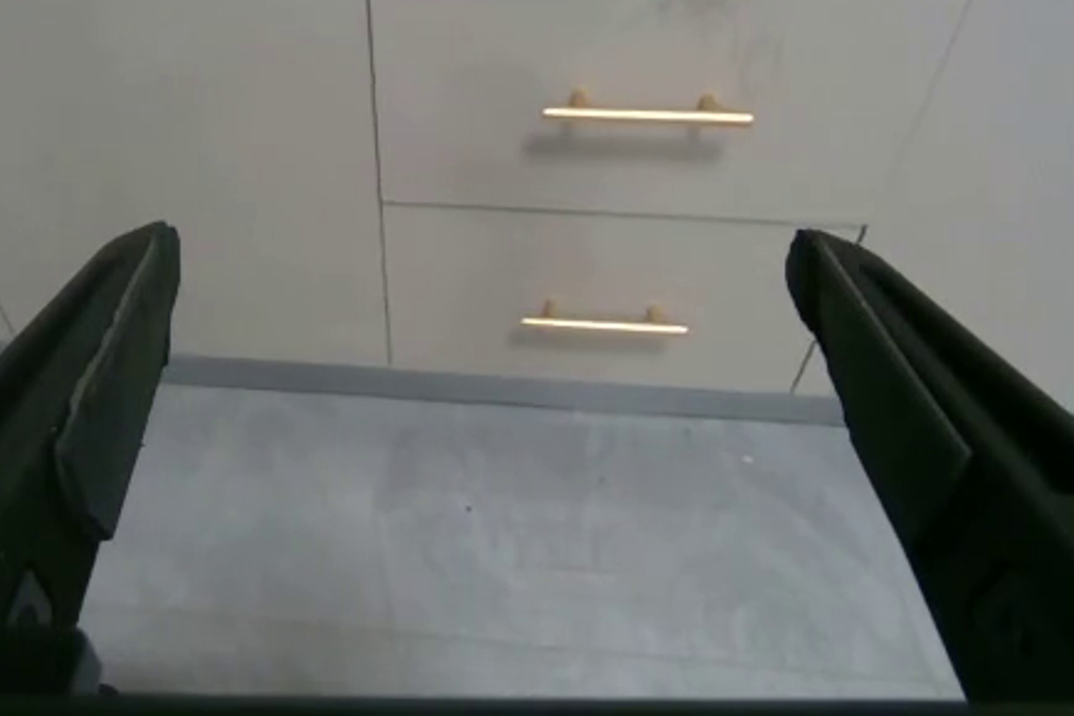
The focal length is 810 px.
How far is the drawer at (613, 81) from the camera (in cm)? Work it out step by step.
Physical span ≈ 40.1 cm
Edges: (379, 74), (925, 91)
Span in pixels = √((925 − 379)² + (91 − 74)²) = 546 px
Depth = focal length × physical span ÷ span in pixels = 810 × 40.1 ÷ 546 = 59.5 cm
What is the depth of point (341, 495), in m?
0.80
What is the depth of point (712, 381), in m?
0.84
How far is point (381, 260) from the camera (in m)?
0.73
